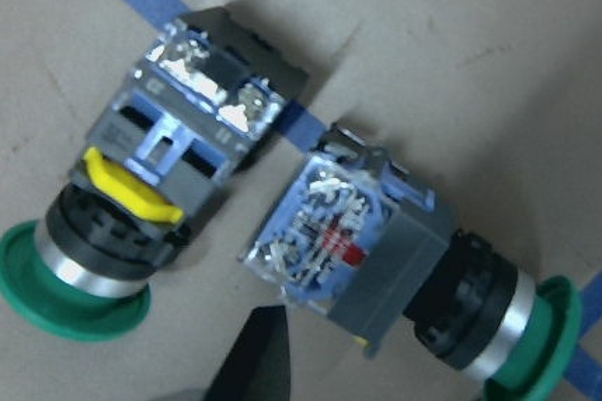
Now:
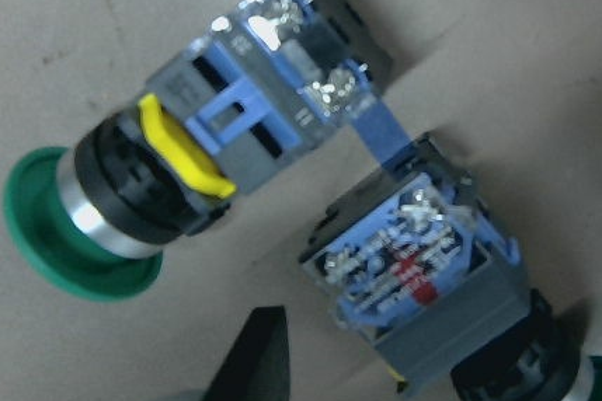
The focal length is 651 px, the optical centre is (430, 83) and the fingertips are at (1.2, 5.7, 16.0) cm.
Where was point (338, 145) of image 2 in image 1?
[281, 160]
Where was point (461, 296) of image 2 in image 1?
[383, 248]
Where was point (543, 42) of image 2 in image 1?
[438, 30]
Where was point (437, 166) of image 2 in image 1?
[341, 145]
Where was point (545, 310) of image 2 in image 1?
[480, 247]
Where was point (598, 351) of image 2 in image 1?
[552, 280]
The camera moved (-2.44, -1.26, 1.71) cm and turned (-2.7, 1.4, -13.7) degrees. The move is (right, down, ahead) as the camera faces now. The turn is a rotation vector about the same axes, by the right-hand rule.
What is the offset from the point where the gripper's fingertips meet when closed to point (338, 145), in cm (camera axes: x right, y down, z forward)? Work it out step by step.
In image 1: (281, 160)
Lens distortion: small
With the camera's turn undone = (281, 160) rotated by (2.7, -1.4, 13.7) degrees = (254, 90)
Parallax in x = 254 - 338 = -84 px
Pixels from centre = 254 - 430 = -176 px
Depth = (focal length · move right - pixels from centre · move ahead) / parallax = (651 · (-2.44) - (-176) · 1.71) / (-84) = (-1588.44 - (-300.96)) / (-84) = -1287.48 / (-84) = 15.3 cm
Right of the camera = (x - centre x) · depth / focal length = (338 - 430) · 15.3 / 651 = -2.2 cm
Down from the camera = (y - centre y) · depth / focal length = (145 - 83) · 15.3 / 651 = 1.5 cm
From the fingertips = (right, down, depth) - fingertips = (-2.2, 1.5, 15.3) - (1.2, 5.7, 16.0) = (-3.4, -4.2, -0.7) cm
Between the fingers? no
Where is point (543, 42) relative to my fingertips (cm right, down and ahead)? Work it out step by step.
In image 1: (438, 30)
Lens distortion: small
With the camera's turn undone = (438, 30) rotated by (2.7, -1.4, 13.7) degrees = (438, 1)
Parallax in x = 438 - 543 = -105 px
Pixels from centre = 438 - 430 = 8 px
Depth = (focal length · move right - pixels from centre · move ahead) / parallax = (651 · (-2.44) - 8 · 1.71) / (-105) = (-1588.44 - 13.68) / (-105) = -1602.12 / (-105) = 15.3 cm
Right of the camera = (x - centre x) · depth / focal length = (543 - 430) · 15.3 / 651 = 2.7 cm
Down from the camera = (y - centre y) · depth / focal length = (42 - 83) · 15.3 / 651 = -1.0 cm
From the fingertips = (right, down, depth) - fingertips = (2.7, -1.0, 15.3) - (1.2, 5.7, 16.0) = (1.5, -6.7, -0.7) cm
Between the fingers? no
